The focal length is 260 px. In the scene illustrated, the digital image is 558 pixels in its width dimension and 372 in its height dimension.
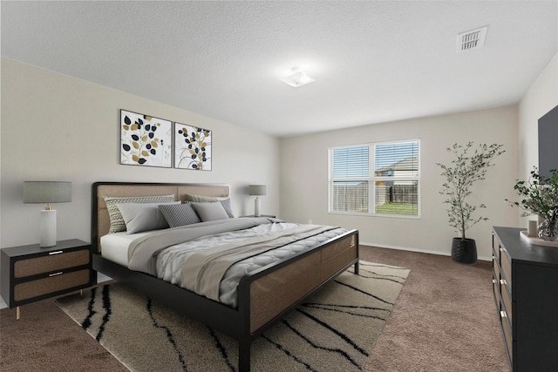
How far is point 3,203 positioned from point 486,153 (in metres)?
6.18

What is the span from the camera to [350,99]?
3646 mm

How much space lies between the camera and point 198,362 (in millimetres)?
1701

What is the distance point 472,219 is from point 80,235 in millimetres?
5566

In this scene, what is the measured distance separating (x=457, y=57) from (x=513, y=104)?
7.52ft

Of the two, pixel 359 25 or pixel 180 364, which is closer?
pixel 180 364

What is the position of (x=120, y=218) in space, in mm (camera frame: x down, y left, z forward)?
(384, 1882, 3074)

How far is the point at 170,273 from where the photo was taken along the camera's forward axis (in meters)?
2.11

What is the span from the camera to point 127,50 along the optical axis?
93.7 inches

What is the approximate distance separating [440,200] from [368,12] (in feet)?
12.1

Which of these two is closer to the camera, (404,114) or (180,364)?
(180,364)

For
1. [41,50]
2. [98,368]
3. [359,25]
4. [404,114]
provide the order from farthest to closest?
[404,114] > [41,50] > [359,25] > [98,368]

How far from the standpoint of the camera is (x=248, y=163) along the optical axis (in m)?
5.38

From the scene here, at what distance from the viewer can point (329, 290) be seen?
2.88 meters

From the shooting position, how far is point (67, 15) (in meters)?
1.91

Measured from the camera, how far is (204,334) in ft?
6.60

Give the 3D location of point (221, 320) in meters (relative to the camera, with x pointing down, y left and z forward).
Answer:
(0.88, 0.38, 1.70)

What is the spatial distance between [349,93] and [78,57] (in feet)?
9.90

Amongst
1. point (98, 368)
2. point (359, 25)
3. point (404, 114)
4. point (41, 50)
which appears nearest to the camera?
point (98, 368)

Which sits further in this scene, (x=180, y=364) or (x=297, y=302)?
(x=297, y=302)

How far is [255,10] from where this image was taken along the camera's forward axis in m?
1.85

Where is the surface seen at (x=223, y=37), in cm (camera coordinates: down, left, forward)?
(-125, 47, 218)

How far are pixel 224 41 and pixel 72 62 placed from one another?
1650 millimetres
